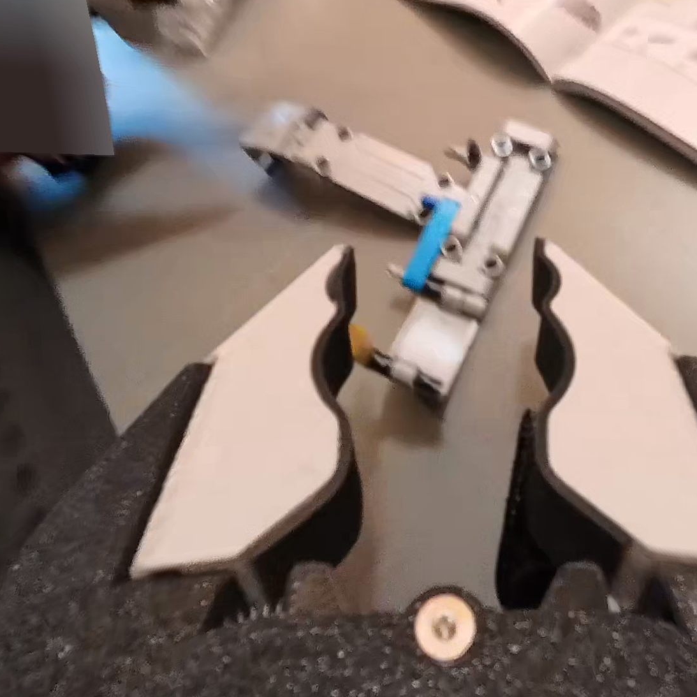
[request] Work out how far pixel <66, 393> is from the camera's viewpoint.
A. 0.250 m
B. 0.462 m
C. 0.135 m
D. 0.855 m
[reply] A.
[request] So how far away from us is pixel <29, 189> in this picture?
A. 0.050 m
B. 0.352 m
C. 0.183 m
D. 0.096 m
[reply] B.
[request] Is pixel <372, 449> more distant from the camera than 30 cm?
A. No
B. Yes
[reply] A.
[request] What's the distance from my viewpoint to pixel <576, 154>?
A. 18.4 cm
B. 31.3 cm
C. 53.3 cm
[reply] A.
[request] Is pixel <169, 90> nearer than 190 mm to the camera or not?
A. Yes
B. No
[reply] B.
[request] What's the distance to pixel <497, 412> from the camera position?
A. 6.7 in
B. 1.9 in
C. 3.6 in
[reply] A.
